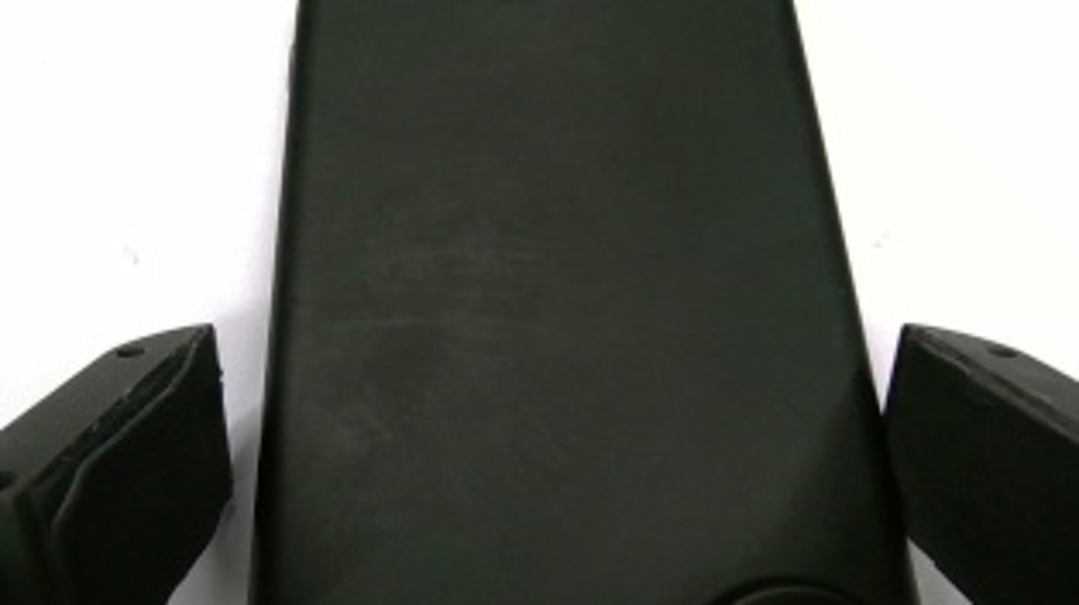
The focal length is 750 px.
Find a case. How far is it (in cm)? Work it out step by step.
Pixel: (558, 397)
Edges: (273, 360), (867, 360)
Apparent size = 867 − 273 = 594 px
Actual size ≈ 7.2 cm
Depth = focal length × actual size ÷ apparent size = 750 × 7.2 ÷ 594 = 9.1 cm
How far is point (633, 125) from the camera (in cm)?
10.0
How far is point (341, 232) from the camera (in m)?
0.09
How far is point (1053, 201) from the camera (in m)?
0.12
